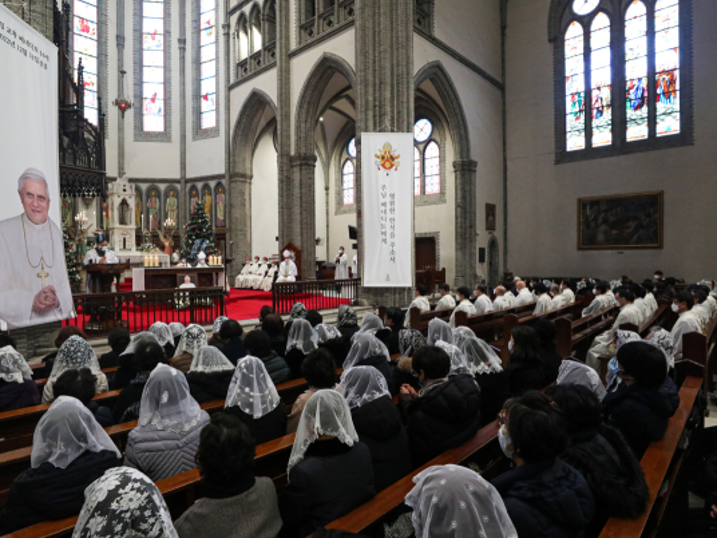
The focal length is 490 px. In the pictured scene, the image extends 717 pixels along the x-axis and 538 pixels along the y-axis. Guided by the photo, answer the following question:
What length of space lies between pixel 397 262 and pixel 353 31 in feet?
24.8

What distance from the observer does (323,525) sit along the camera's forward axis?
1953 millimetres

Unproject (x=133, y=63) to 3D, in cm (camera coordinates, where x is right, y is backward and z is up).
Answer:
(-965, -2099, 879)

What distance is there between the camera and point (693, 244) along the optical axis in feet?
48.9

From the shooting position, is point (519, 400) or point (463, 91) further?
point (463, 91)

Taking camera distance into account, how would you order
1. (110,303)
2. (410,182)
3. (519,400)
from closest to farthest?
(519,400) < (110,303) < (410,182)

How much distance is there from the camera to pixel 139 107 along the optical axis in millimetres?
21232

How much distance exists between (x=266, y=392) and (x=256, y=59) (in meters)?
18.2

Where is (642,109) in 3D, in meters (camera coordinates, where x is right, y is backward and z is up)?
(9.19, -15.84, 5.17)

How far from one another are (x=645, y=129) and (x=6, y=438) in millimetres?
18045

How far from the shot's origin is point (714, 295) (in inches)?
406

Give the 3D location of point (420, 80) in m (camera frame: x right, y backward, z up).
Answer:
(1.91, -15.09, 5.79)

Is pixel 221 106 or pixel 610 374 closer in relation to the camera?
pixel 610 374

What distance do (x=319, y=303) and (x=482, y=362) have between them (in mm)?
7712

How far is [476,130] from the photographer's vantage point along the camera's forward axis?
17.8m

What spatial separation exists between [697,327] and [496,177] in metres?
14.1

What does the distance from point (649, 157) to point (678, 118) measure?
4.40 feet

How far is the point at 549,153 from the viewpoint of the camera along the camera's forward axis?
1797 cm

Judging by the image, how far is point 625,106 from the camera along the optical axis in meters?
16.2

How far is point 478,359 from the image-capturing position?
364cm

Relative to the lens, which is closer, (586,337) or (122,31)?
(586,337)

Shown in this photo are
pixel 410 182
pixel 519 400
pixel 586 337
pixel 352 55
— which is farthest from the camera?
pixel 352 55

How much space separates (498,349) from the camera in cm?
534
